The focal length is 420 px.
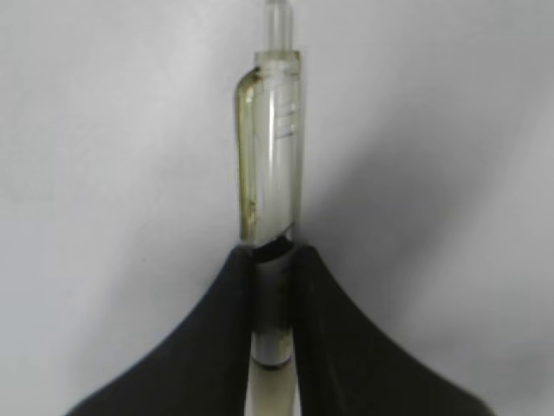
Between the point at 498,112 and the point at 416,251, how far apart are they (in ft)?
0.127

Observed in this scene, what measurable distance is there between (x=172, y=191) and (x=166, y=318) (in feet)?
0.123

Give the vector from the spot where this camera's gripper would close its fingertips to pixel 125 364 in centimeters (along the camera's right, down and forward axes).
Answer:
(-4.4, 2.5, 0.4)

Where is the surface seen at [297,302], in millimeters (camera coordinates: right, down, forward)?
(5, 27, 103)

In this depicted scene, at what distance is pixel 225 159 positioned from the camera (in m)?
0.105

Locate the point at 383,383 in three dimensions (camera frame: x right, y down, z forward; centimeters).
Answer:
(1.5, 2.8, 6.2)

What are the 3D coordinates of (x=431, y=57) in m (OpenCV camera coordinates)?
(0.034, -0.030, 0.095)

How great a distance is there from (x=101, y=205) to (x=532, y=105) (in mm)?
107

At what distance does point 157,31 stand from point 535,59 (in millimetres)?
85

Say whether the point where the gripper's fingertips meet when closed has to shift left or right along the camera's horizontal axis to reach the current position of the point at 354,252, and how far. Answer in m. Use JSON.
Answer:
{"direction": "right", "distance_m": 0.021}

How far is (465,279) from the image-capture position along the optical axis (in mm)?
112

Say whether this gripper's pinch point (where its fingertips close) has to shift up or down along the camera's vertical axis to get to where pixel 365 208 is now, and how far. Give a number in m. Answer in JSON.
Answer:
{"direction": "up", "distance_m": 0.021}

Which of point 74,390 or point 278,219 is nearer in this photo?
point 278,219

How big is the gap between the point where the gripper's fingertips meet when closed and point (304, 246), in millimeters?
16

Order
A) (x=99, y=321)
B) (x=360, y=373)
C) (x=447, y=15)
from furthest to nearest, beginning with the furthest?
1. (x=99, y=321)
2. (x=447, y=15)
3. (x=360, y=373)

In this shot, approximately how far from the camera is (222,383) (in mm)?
63

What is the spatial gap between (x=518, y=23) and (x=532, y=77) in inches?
0.49

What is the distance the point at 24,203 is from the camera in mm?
111

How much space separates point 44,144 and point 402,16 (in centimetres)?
9.0

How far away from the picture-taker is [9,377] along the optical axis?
0.128 m

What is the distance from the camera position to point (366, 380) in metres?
0.063

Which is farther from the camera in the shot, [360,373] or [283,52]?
[283,52]

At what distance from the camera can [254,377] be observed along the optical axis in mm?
115

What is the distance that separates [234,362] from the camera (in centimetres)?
7.3

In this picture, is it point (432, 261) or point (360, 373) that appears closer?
point (360, 373)

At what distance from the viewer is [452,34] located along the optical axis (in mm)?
94

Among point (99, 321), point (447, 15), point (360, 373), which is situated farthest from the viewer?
point (99, 321)
